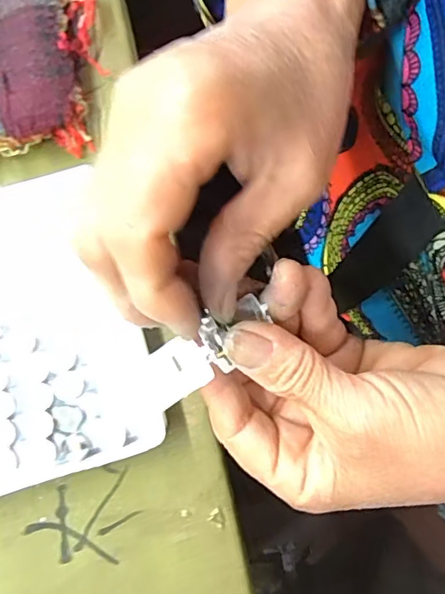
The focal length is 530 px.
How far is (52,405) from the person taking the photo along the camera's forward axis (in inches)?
8.81

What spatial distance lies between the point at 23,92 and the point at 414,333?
0.868ft

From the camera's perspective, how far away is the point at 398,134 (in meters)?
0.281

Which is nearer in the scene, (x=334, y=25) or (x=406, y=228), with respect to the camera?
(x=334, y=25)

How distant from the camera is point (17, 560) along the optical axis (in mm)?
226

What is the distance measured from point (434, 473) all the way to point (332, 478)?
3.7 cm

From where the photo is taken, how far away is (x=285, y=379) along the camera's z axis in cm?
18.7

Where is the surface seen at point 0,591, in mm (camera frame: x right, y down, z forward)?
(-92, 122, 223)

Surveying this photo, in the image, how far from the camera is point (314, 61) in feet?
0.558

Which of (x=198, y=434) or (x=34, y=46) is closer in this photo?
(x=198, y=434)

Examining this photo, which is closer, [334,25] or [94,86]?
[334,25]

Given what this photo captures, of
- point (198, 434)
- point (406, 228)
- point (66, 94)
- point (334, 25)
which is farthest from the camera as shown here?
point (406, 228)

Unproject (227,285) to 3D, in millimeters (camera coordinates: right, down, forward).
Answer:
(2, -4, 182)

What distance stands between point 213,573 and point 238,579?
1.1 cm

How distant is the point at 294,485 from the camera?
0.202 meters

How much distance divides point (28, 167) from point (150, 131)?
146mm

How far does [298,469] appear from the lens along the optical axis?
202 millimetres

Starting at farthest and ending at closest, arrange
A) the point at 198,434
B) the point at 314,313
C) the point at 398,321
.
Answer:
the point at 398,321 > the point at 198,434 > the point at 314,313

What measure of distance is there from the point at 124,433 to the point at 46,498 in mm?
46

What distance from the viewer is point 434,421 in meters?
0.177

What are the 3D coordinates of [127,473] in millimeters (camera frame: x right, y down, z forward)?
(-41, 77, 232)

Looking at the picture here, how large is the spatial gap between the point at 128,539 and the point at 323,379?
0.367 ft

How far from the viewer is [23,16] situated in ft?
0.871
